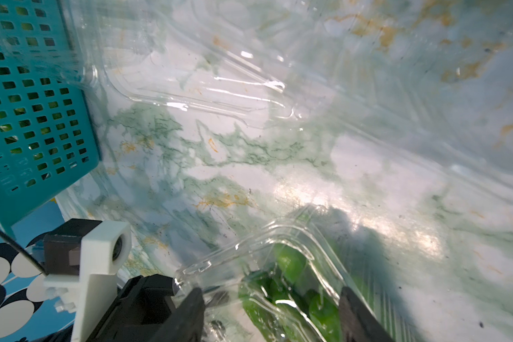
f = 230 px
Where does the teal basket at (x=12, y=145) lie vertically with respect to the gripper's line of approach, according to the wrist camera (m)? 0.016 metres up
